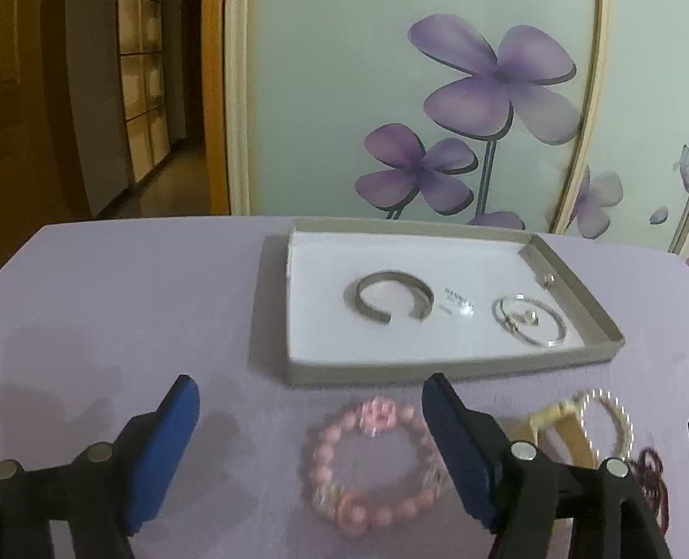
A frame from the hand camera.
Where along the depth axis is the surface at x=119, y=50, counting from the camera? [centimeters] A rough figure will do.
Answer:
167 centimeters.
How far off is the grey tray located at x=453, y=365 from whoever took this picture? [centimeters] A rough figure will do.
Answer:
22 centimeters.
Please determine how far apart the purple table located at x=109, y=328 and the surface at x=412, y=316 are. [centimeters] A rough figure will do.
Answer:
25 centimeters.
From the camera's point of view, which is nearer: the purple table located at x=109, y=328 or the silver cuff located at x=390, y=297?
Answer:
The purple table.
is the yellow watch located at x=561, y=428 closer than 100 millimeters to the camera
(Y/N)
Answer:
N.
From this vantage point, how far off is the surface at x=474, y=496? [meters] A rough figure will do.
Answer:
0.07 meters.
